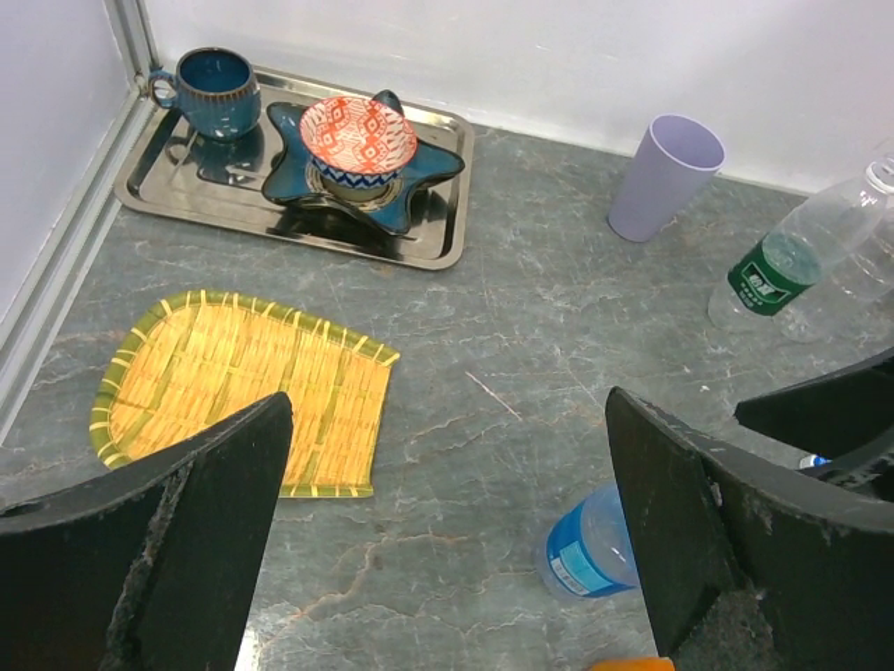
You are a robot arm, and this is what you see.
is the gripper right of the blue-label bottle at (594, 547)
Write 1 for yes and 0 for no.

0

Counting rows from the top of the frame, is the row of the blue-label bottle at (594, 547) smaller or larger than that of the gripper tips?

Larger.

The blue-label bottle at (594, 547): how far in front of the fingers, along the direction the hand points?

Approx. 32 millimetres.

